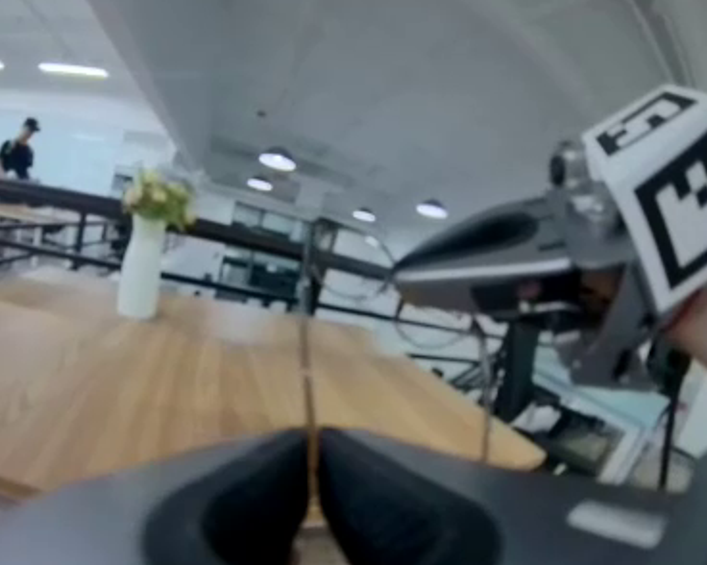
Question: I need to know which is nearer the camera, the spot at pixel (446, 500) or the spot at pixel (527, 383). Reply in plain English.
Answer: The spot at pixel (446, 500), by the look of it.

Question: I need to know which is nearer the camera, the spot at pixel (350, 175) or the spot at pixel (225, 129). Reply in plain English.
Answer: The spot at pixel (225, 129), by the look of it.

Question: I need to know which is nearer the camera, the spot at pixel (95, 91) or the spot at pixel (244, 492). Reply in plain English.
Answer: The spot at pixel (244, 492), by the look of it.

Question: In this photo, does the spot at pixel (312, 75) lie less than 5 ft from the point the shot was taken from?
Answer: no

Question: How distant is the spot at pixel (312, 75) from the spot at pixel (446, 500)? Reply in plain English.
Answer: Around 14.6 ft, point to point.

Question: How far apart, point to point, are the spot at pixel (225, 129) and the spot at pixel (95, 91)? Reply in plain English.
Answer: My estimate is 8.1 ft.

